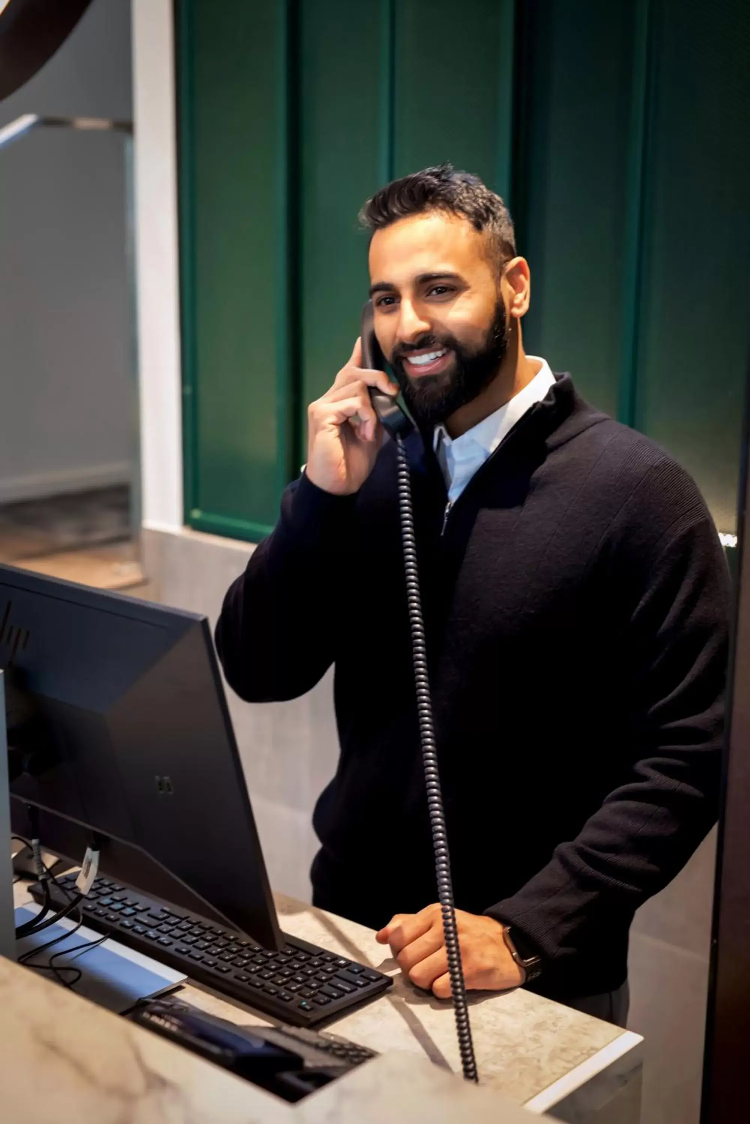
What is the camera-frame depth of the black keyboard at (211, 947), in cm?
144.4
